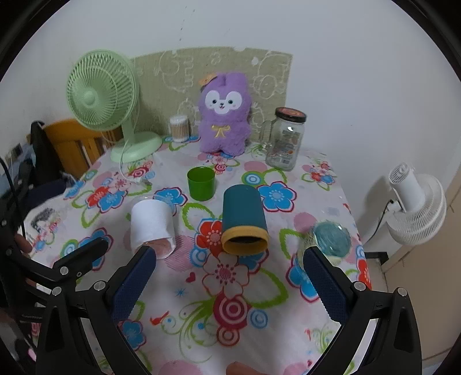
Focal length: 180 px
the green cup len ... 68 mm
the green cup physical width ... 47 mm
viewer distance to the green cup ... 317 mm
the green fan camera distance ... 249 mm
